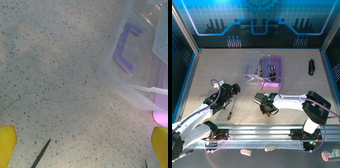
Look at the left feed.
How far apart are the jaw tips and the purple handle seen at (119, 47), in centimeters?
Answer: 24 centimeters from the fingertips.
